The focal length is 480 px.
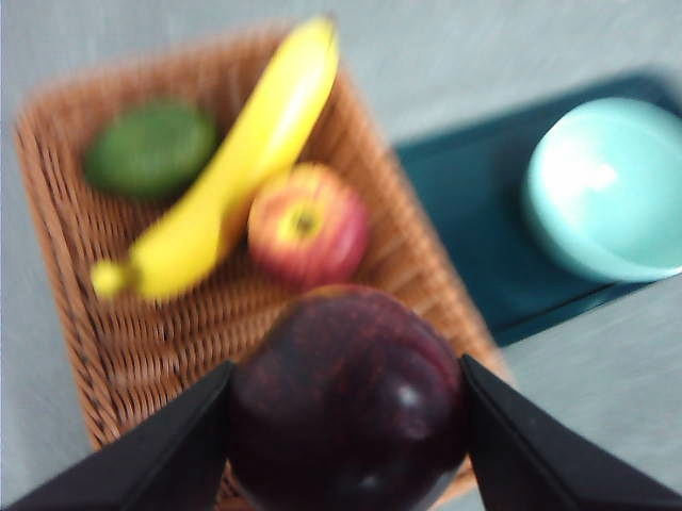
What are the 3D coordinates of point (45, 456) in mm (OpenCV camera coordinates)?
(-176, 116, 281)

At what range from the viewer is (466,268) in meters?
0.339

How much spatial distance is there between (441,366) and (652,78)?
43.0 centimetres

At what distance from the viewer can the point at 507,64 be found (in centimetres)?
40.9

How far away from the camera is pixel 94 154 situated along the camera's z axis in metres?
0.291

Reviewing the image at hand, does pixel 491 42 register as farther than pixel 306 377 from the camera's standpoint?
Yes

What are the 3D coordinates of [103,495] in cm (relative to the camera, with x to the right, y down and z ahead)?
(-3.5, 3.4, 7.0)

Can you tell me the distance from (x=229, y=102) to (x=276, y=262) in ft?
0.425

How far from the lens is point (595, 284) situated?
34.5 centimetres

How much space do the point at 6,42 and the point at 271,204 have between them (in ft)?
0.923

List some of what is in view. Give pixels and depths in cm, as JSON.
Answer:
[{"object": "plum", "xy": [346, 400], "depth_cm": 9.6}, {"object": "yellow banana", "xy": [230, 182], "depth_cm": 28.8}, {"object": "red apple", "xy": [309, 224], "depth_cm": 26.2}, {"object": "green fruit", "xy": [149, 149], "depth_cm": 28.5}]

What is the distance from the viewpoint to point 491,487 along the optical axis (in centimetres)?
9.6

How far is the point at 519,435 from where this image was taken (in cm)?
8.4

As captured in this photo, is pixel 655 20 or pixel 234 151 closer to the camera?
pixel 234 151

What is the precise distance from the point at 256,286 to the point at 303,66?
0.139 m

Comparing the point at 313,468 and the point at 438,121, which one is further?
the point at 438,121

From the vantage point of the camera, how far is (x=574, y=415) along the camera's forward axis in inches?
12.39

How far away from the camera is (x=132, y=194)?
0.965 feet
